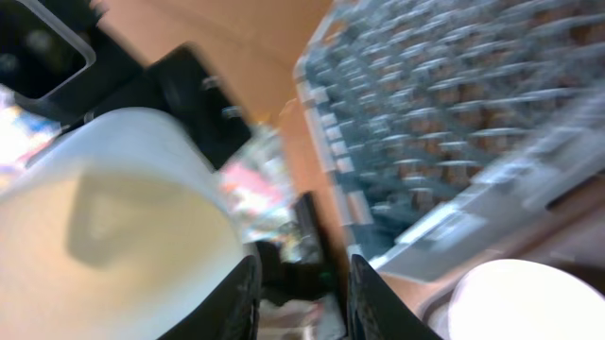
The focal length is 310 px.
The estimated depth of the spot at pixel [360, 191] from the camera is 18 in.
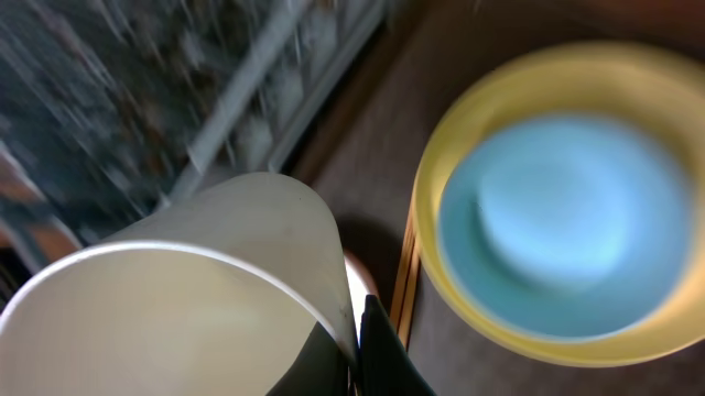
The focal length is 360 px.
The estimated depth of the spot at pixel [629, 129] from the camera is 9 in.
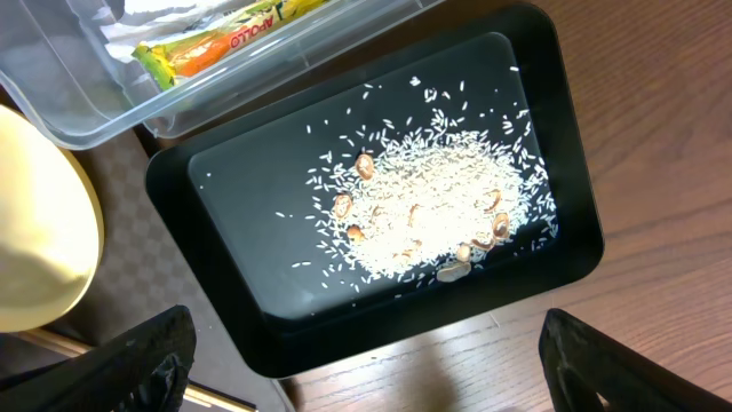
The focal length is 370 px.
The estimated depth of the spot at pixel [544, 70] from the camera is 9 in.
